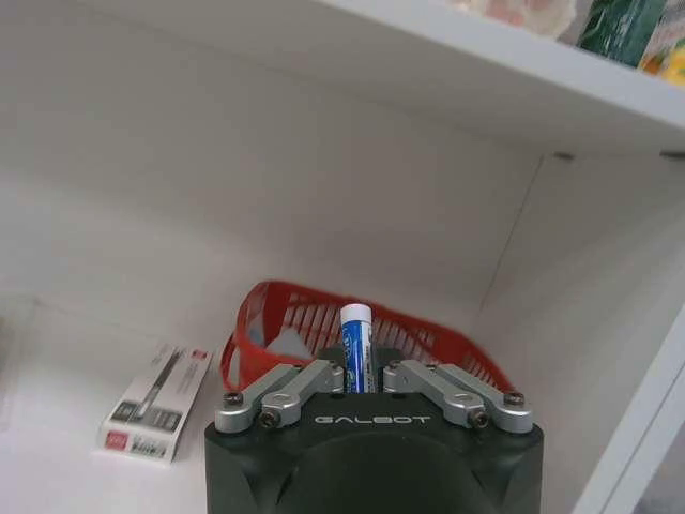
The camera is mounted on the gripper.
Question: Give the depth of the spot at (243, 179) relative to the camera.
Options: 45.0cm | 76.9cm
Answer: 45.0cm

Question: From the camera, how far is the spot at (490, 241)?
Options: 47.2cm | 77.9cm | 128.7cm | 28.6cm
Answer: 47.2cm

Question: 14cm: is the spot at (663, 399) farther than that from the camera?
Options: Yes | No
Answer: Yes

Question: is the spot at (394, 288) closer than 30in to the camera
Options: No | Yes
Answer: Yes

